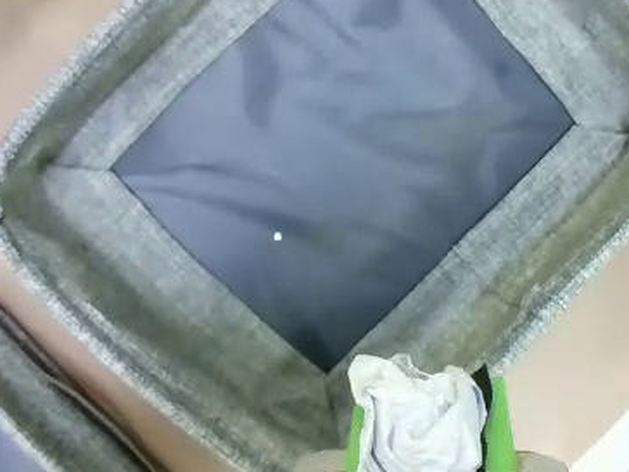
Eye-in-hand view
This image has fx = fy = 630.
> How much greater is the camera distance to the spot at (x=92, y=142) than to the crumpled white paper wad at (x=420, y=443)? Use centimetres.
The spot at (x=92, y=142) is farther by 20 cm.
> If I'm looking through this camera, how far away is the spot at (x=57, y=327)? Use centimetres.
Somewhere near 33 cm.
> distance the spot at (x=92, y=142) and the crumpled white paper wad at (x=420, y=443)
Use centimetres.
The distance is about 25 cm.
